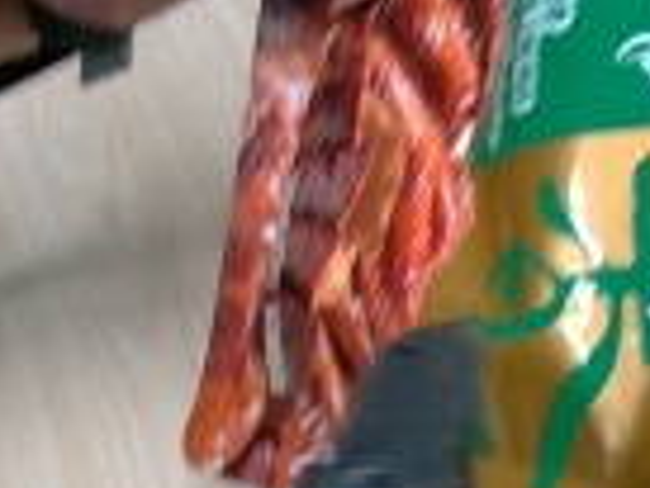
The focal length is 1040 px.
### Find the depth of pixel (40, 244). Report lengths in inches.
Its depth is about 14.4 in.

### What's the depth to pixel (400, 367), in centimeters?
Around 11.3 cm.

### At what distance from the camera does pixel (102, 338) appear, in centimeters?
About 31.1 cm from the camera.

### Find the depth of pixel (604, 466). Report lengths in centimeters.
9.6 cm from the camera.

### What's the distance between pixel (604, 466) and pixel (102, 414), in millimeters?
About 209 mm.

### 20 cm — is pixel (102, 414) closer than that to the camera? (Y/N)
N

